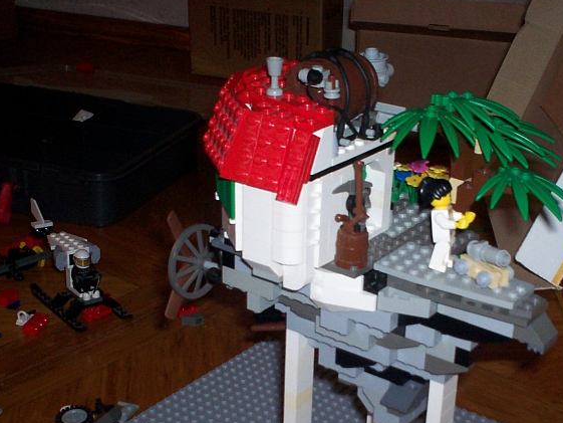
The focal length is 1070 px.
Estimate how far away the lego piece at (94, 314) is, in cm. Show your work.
Endpoints: (81, 318), (110, 307)
Physical size ≈ 2.5 cm
Size in pixels = √((110 − 81)² + (318 − 307)²) = 31 px
Distance = focal length × physical size ÷ size in pixels = 1070 × 2.5 ÷ 31 = 86.3 cm
